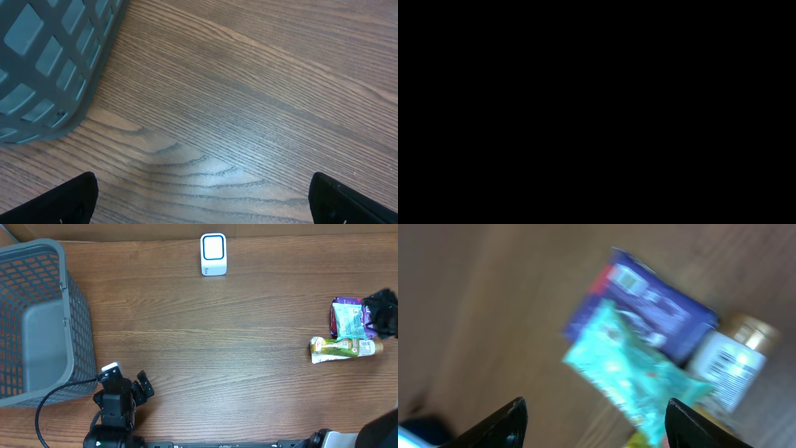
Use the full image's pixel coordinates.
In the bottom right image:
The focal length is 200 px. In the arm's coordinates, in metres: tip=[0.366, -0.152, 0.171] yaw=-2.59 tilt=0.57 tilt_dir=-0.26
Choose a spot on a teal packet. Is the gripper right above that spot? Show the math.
Teal packet: pixel (634, 376)
Spot straight below the gripper: (643, 366)
Error right in the image ≈ -0.009 m
Error up in the image ≈ -0.011 m
Image right, in the arm's axes = (cos(yaw), sin(yaw)) = (cos(-2.59), sin(-2.59)) = (-0.852, -0.524)
Image up, in the arm's axes = (-sin(yaw), cos(yaw)) = (0.524, -0.852)
Move = error right * image right + error up * image up = -0.009 * (-0.852, -0.524) + (-0.011) * (0.524, -0.852) = (0.002, 0.014) m
Goal = tip + move = (0.366, -0.152) + (0.002, 0.014) = (0.368, -0.138) m
Distance to move = sqrt(0.002^2 + 0.014^2) = 0.014 m
Lined up (within 0.02 m)? 0.014 < 0.02, so yes
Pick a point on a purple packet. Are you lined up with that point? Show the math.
Purple packet: pixel (659, 305)
Spot straight below the gripper: (643, 366)
Error right in the image ≈ 0.014 m
Error up in the image ≈ 0.062 m
Image right, in the arm's axes = (cos(yaw), sin(yaw)) = (cos(-2.59), sin(-2.59)) = (-0.852, -0.524)
Image up, in the arm's axes = (-sin(yaw), cos(yaw)) = (0.524, -0.852)
Move = error right * image right + error up * image up = 0.014 * (-0.852, -0.524) + 0.062 * (0.524, -0.852) = (0.021, -0.060) m
Goal = tip + move = (0.366, -0.152) + (0.021, -0.060) = (0.387, -0.212) m
Distance to move = sqrt(0.021^2 + (-0.060)^2) = 0.064 m
Lined up (within 0.02 m)? 0.064 >= 0.02, so no
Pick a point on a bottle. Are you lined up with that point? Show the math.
Bottle: pixel (727, 370)
Spot straight below the gripper: (643, 366)
Error right in the image ≈ 0.076 m
Error up in the image ≈ -0.001 m
Image right, in the arm's axes = (cos(yaw), sin(yaw)) = (cos(-2.59), sin(-2.59)) = (-0.852, -0.524)
Image up, in the arm's axes = (-sin(yaw), cos(yaw)) = (0.524, -0.852)
Move = error right * image right + error up * image up = 0.076 * (-0.852, -0.524) + (-0.001) * (0.524, -0.852) = (-0.065, -0.039) m
Goal = tip + move = (0.366, -0.152) + (-0.065, -0.039) = (0.301, -0.191) m
Distance to move = sqrt((-0.065)^2 + (-0.039)^2) = 0.076 m
Lined up (within 0.02 m)? 0.076 >= 0.02, so no
